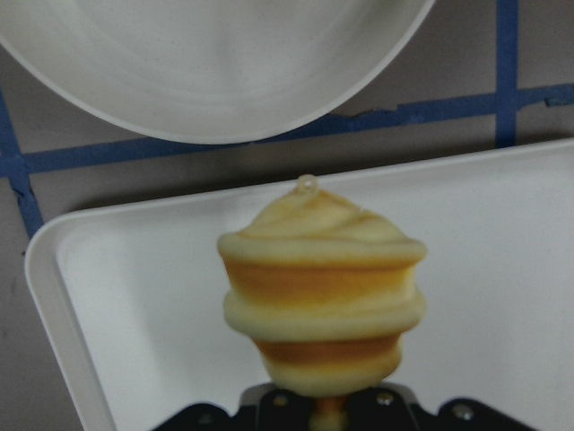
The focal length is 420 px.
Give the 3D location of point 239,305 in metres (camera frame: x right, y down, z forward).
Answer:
(-0.014, 0.026, 0.121)

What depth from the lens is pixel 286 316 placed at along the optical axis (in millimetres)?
115

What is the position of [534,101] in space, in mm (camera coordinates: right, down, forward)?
(119, -55, 200)

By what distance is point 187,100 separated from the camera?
0.184 metres

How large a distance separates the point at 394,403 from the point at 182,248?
0.450ft

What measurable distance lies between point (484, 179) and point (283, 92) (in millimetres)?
108

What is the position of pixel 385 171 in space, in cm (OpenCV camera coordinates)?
(4.6, -2.2, 19.8)

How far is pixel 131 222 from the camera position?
0.691 ft

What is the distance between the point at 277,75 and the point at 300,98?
0.057ft

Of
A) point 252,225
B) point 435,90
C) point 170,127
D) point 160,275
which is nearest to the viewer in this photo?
point 252,225

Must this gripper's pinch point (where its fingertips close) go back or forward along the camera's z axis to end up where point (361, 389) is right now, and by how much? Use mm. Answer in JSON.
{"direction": "back", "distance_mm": 43}

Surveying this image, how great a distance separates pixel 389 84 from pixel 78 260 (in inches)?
7.08

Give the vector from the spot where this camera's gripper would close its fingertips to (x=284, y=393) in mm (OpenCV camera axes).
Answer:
(-13, -8, -44)

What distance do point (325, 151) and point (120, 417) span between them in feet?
0.654

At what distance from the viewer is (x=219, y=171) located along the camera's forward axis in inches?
8.14

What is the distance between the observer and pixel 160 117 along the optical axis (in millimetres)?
177

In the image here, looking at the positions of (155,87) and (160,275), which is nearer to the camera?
(155,87)

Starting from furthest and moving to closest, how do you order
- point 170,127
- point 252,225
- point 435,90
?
point 435,90 → point 170,127 → point 252,225

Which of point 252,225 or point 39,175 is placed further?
point 39,175

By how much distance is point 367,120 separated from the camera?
200 mm

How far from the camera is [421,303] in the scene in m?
0.201

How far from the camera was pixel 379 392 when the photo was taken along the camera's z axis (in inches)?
4.71

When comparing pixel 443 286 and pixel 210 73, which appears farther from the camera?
pixel 443 286

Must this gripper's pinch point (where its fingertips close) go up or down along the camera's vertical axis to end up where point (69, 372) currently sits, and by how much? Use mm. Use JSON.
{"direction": "down", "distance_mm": 27}

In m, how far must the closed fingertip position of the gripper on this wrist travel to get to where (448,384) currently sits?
0.126

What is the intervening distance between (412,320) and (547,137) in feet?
0.467

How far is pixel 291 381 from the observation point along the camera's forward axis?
0.381ft
